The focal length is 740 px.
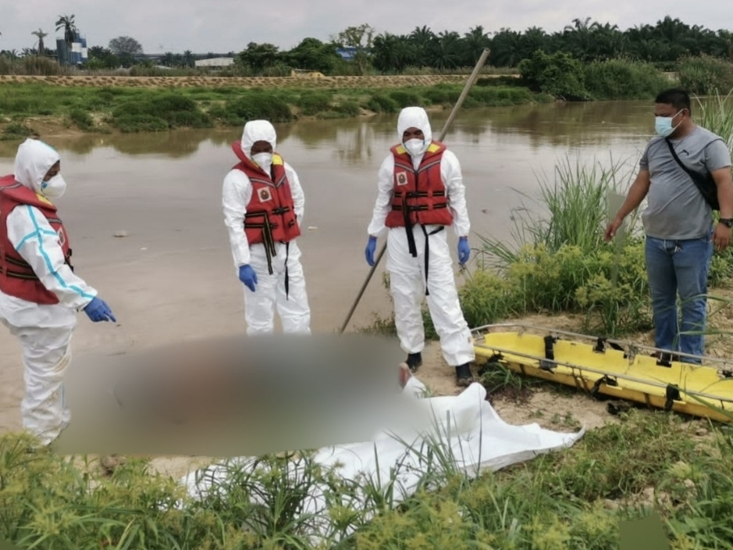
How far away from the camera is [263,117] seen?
3395 millimetres

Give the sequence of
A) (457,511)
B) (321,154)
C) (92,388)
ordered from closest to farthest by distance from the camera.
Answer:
(457,511)
(92,388)
(321,154)

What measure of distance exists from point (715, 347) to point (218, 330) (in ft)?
9.14

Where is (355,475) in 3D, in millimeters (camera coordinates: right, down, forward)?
(-33, 595, 2192)

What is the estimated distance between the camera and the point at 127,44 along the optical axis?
2.01 m

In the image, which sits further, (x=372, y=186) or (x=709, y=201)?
(x=372, y=186)

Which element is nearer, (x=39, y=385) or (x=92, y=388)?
(x=92, y=388)

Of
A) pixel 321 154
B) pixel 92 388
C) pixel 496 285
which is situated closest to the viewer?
pixel 92 388

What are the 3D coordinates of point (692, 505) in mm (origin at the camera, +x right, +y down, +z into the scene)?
(855, 604, 1961)

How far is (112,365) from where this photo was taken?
7.41ft

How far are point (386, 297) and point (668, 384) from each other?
8.04ft

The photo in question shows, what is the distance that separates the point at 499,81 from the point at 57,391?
2234 mm

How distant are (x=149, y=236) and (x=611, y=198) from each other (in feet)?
7.78

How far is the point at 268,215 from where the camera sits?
367cm

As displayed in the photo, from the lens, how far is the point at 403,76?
8.74 ft

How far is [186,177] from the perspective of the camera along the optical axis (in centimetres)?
361

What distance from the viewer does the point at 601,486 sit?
244 centimetres

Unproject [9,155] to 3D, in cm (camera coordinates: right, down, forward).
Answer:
(-180, -60, 367)

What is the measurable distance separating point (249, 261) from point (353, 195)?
795mm

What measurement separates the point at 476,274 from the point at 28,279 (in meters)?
2.55

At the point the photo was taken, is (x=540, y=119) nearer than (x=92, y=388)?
No

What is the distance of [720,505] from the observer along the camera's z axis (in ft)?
6.43

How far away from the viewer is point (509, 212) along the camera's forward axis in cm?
566
